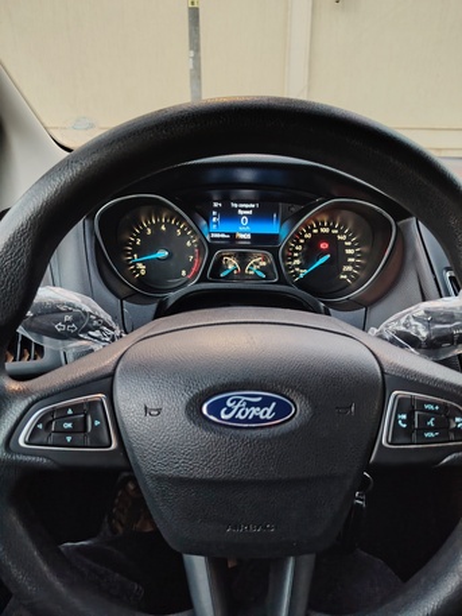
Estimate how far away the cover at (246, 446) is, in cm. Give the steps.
Edges: (114, 409), (382, 409)
Physical span ≈ 17.4 cm
Span in pixels = 382 − 114 = 268 px
Focal length ≈ 430 px
Distance from the camera = focal length × physical span ÷ span in pixels = 430 × 17.4 ÷ 268 = 27.9 cm
